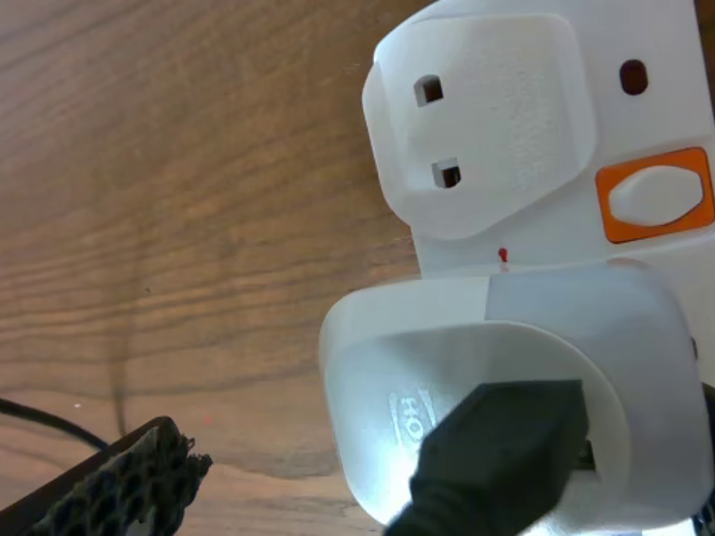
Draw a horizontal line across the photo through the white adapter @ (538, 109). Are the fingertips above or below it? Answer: In the photo, the fingertips are below the white adapter @ (538, 109).
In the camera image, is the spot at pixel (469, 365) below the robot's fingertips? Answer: No.
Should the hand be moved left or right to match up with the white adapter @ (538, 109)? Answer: Right, as far as I can tell.
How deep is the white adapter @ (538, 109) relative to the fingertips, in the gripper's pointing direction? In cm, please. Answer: 2.8 cm more.
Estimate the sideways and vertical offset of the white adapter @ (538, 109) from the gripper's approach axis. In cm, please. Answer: It's 2.5 cm right and 6.0 cm up in the gripper's frame.
